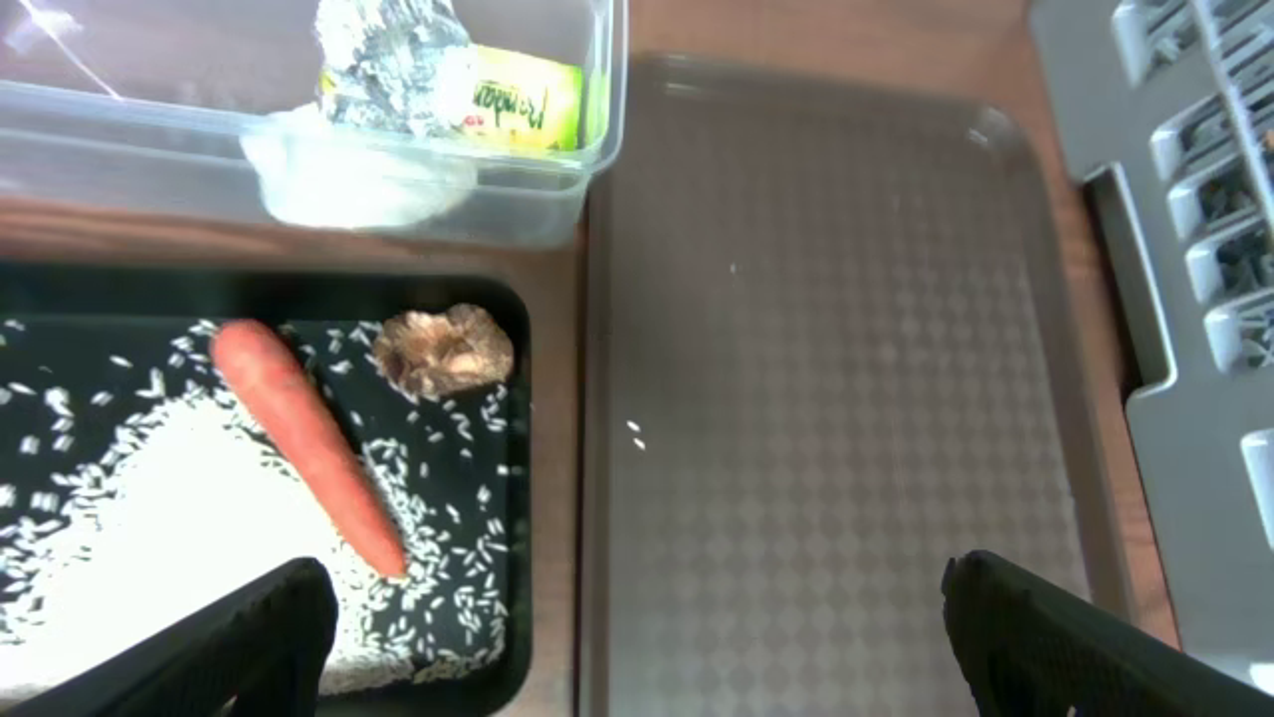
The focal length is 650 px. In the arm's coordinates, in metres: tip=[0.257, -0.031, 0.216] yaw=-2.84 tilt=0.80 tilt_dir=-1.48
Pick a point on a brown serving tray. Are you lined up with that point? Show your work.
Brown serving tray: at (837, 359)
Spot straight below the gripper: (535, 579)
Error right in the picture ~ 0.161 m
Error up in the picture ~ 0.120 m
Picture right, in the arm's axes = (cos(yaw), sin(yaw)) = (cos(-2.84), sin(-2.84)) = (-0.955, -0.297)
Picture up, in the arm's axes = (-sin(yaw), cos(yaw)) = (0.297, -0.955)
Move = error right * picture right + error up * picture up = 0.161 * (-0.955, -0.297) + 0.120 * (0.297, -0.955) = (-0.118, -0.162) m
Target = tip + move = (0.257, -0.031) + (-0.118, -0.162) = (0.139, -0.193) m
Distance to move = sqrt((-0.118)**2 + (-0.162)**2) = 0.200 m
Lined up (within 0.02 m)? 0.200 >= 0.02, so no
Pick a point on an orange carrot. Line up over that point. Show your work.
Orange carrot: at (309, 443)
Spot straight below the gripper: (535, 579)
Error right in the picture ~ -0.103 m
Error up in the picture ~ 0.054 m
Picture right, in the arm's axes = (cos(yaw), sin(yaw)) = (cos(-2.84), sin(-2.84)) = (-0.955, -0.297)
Picture up, in the arm's axes = (-sin(yaw), cos(yaw)) = (0.297, -0.955)
Move = error right * picture right + error up * picture up = -0.103 * (-0.955, -0.297) + 0.054 * (0.297, -0.955) = (0.114, -0.021) m
Target = tip + move = (0.257, -0.031) + (0.114, -0.021) = (0.371, -0.052) m
Distance to move = sqrt(0.114**2 + (-0.021)**2) = 0.116 m
Lined up already (within 0.02 m)? 0.116 >= 0.02, so no
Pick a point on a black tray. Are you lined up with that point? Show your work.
Black tray: at (301, 291)
Spot straight below the gripper: (535, 579)
Error right in the picture ~ -0.118 m
Error up in the picture ~ 0.126 m
Picture right, in the arm's axes = (cos(yaw), sin(yaw)) = (cos(-2.84), sin(-2.84)) = (-0.955, -0.297)
Picture up, in the arm's axes = (-sin(yaw), cos(yaw)) = (0.297, -0.955)
Move = error right * picture right + error up * picture up = -0.118 * (-0.955, -0.297) + 0.126 * (0.297, -0.955) = (0.150, -0.085) m
Target = tip + move = (0.257, -0.031) + (0.150, -0.085) = (0.407, -0.116) m
Distance to move = sqrt(0.150**2 + (-0.085)**2) = 0.172 m
Lined up (within 0.02 m)? 0.172 >= 0.02, so no
